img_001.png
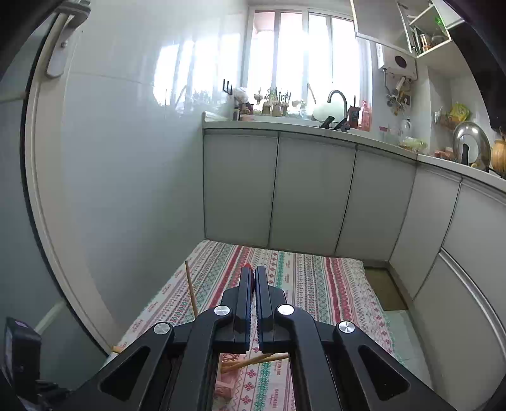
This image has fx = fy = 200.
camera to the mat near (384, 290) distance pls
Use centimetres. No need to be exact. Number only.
91

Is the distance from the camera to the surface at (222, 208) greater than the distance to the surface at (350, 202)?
yep

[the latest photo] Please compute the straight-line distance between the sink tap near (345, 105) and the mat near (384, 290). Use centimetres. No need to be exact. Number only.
125

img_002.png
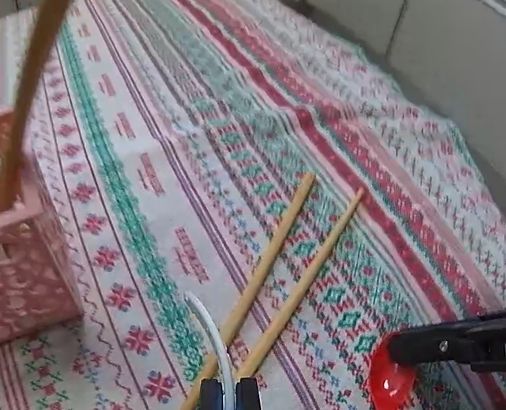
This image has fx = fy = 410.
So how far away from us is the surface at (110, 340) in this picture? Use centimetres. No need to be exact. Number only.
20

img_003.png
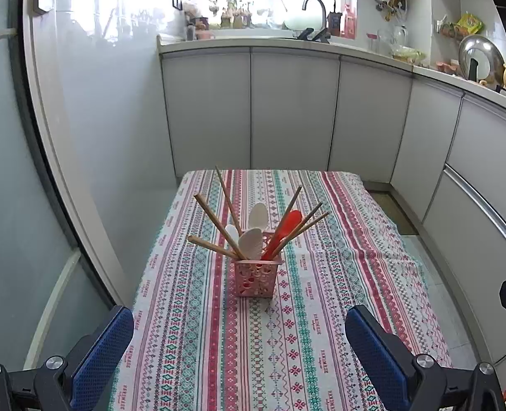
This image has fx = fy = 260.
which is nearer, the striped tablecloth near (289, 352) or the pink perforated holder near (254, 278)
striped tablecloth

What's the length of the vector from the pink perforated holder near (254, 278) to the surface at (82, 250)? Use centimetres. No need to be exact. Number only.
30

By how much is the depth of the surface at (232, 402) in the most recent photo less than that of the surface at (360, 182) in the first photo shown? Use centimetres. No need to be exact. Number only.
63

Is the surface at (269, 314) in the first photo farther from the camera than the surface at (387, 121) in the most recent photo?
nope

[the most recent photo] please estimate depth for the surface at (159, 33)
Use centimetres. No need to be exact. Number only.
91

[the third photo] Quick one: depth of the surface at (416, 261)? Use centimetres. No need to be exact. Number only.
51

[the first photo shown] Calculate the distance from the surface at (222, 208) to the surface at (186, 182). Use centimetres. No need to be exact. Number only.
30

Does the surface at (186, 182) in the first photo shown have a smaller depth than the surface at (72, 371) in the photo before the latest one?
nope

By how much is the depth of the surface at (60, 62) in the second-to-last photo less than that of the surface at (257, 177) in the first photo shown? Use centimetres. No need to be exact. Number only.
62

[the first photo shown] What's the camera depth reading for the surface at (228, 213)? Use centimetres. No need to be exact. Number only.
113

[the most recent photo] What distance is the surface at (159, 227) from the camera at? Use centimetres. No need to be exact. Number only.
108

